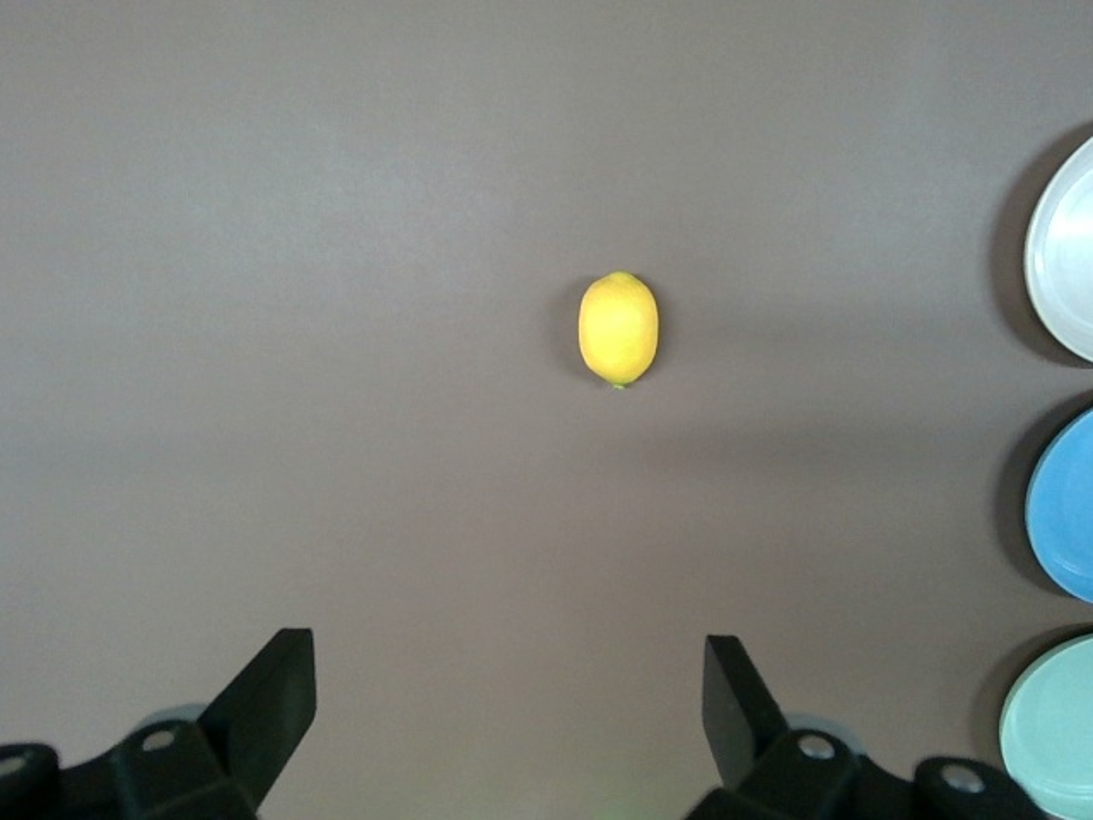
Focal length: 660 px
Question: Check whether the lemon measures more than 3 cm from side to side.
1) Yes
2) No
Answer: 1

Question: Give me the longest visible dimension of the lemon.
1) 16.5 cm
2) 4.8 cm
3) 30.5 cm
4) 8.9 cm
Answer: 4

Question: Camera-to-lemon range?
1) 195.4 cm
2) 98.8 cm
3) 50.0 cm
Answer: 3

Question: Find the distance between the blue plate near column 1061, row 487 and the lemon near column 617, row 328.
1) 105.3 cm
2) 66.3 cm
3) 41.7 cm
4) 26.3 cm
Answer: 3

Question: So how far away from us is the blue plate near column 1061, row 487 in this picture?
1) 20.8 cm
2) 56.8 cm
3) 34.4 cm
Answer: 2

